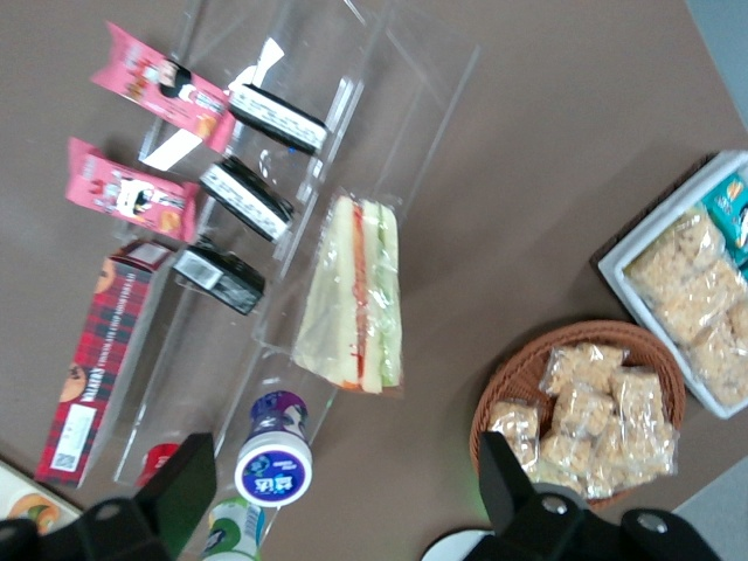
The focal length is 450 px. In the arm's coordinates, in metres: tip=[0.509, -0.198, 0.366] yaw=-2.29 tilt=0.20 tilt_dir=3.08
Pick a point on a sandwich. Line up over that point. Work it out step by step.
Sandwich: pixel (348, 341)
Going straight down, the gripper lands at: (336, 293)
Error right in the picture ≈ 0.005 m
Error up in the picture ≈ -0.024 m
Picture right, in the arm's axes = (cos(yaw), sin(yaw)) = (cos(-2.29), sin(-2.29)) = (-0.659, -0.752)
Picture up, in the arm's axes = (-sin(yaw), cos(yaw)) = (0.752, -0.659)
Move = error right * picture right + error up * picture up = 0.005 * (-0.659, -0.752) + (-0.024) * (0.752, -0.659) = (-0.021, 0.012) m
Target = tip + move = (0.509, -0.198) + (-0.021, 0.012) = (0.488, -0.186) m
Length of the move = sqrt((-0.021)^2 + 0.012^2) = 0.024 m
Lined up to begin with (within 0.02 m)? 0.024 >= 0.02, so no
